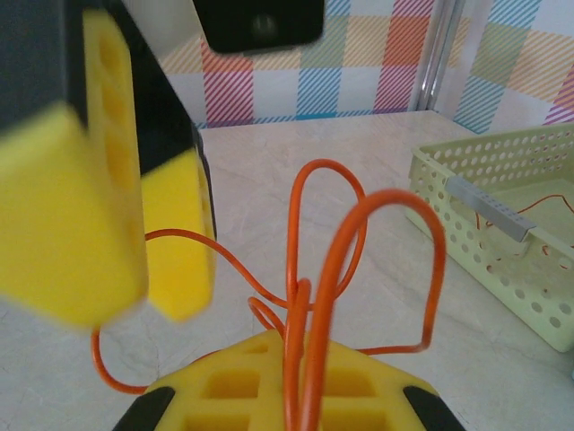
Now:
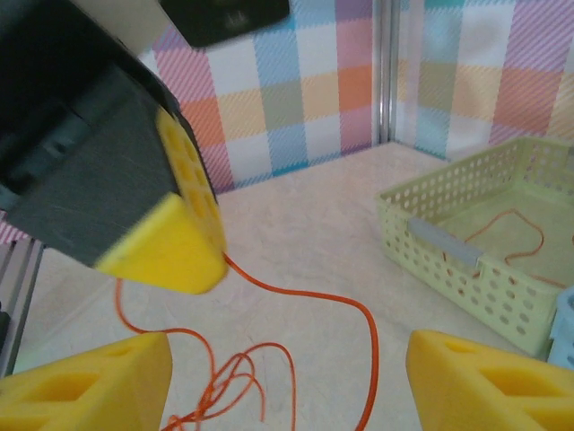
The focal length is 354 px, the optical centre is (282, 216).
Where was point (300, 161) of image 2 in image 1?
[328, 110]
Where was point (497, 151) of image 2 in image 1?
[556, 131]
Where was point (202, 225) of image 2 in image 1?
moved
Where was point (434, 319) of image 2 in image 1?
[452, 293]
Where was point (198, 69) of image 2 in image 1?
out of view
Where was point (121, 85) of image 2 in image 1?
moved
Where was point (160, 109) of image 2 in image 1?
moved
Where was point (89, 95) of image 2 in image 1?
moved
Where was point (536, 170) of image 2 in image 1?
out of view
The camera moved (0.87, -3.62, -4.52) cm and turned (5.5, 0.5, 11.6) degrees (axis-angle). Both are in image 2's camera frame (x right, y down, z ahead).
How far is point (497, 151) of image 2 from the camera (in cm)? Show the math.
Same point in image 1: (556, 131)
Lens distortion: small
Corrected for the turn = (556, 131) rotated by (-5.5, -0.5, -11.6) degrees = (526, 115)
Parallax in y = 115 - 151 = -36 px
Pixels from centre = 115 - 216 = -101 px
Depth = (focal length * move down - pixels from centre * move ahead) / parallax = (354 * (-3.62) - (-101) * (-4.52)) / (-36) = (-1281.48 - 456.52) / (-36) = -1738 / (-36) = 48.3 cm
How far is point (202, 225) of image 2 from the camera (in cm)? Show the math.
Same point in image 1: it moved, so can't triangulate
Depth ≈ 11.7 cm
